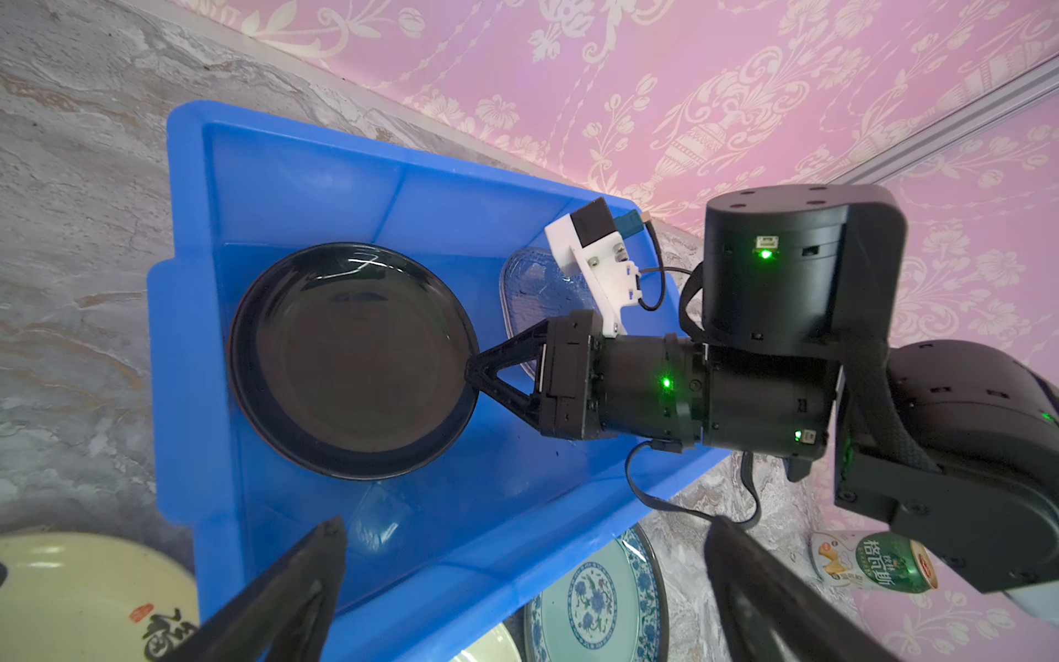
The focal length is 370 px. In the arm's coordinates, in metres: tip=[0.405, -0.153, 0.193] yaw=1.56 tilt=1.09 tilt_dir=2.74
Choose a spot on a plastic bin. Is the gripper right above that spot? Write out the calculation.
Plastic bin: at (189, 343)
Where the gripper would land: (347, 542)
Offset right in the picture: about -0.089 m
Offset up in the picture: about 0.059 m
Picture right, in the arm's axes = (cos(yaw), sin(yaw)) = (cos(1.56), sin(1.56)) = (0.011, 1.000)
Picture up, in the arm's axes = (-sin(yaw), cos(yaw)) = (-1.000, 0.011)
Move = offset right * picture right + offset up * picture up = -0.089 * (0.011, 1.000) + 0.059 * (-1.000, 0.011) = (-0.060, -0.088) m
Target = tip + move = (0.405, -0.153) + (-0.060, -0.088) = (0.345, -0.241) m
Length of the move = sqrt((-0.060)^2 + (-0.088)^2) = 0.107 m
Lined up (within 0.02 m)? 0.107 >= 0.02, so no
